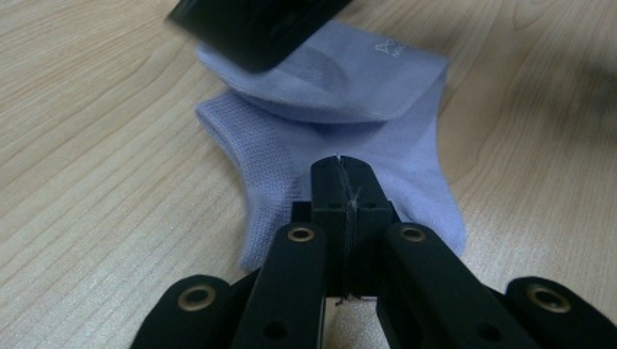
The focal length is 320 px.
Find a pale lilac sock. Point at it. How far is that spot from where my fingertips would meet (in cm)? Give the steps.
Where the fingertips would meet: at (335, 195), depth ≈ 11.4 cm
Pale lilac sock: at (342, 122), depth ≈ 11.3 cm
Ahead = object depth − fingertip depth = 11.3 − 11.4 = -0.1 cm
Right of the fingertips ≈ 0.3 cm
Down from the fingertips ≈ -2.6 cm
Distance = √(ahead² + right² + down²) = √((-0.1)² + 0.3² + (-2.6)²) = 2.6 cm
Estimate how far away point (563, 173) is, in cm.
13.0
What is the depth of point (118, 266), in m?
0.098
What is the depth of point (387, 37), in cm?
16.1
